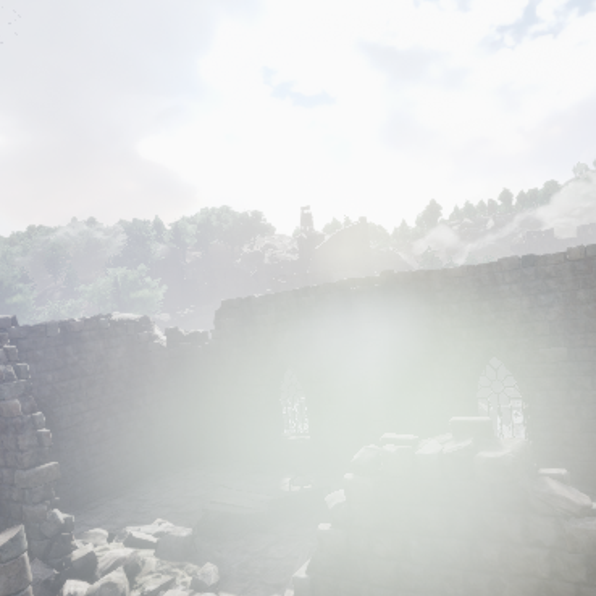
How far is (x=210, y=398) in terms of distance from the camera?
23.3 meters

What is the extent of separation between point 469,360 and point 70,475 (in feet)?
47.7

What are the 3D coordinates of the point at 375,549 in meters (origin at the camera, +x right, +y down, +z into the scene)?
(1.19, 3.75, 7.63)

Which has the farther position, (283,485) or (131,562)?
(283,485)

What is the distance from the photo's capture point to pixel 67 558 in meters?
13.1

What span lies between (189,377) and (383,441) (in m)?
16.9

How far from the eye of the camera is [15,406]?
43.8 ft

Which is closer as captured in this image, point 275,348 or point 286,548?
point 286,548

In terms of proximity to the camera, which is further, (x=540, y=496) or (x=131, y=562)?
(x=131, y=562)

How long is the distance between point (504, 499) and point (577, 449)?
32.4 ft

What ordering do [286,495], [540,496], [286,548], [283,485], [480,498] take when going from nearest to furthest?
[540,496] → [480,498] → [286,548] → [286,495] → [283,485]

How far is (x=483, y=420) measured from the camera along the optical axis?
7.02m

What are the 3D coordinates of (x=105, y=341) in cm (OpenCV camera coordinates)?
(-724, 172, 2113)

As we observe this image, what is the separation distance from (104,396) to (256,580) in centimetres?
1093

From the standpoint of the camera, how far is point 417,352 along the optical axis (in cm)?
1735

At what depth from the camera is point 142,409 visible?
72.5 feet

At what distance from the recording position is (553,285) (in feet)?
47.8

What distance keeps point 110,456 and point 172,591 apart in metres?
10.7

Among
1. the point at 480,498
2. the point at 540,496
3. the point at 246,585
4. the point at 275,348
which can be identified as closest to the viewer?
the point at 540,496

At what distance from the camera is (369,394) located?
1813 centimetres

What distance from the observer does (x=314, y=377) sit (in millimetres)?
19925

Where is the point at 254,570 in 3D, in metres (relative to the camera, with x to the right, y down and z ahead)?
(-0.96, 6.60, 12.80)

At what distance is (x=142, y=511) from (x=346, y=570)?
12.3m
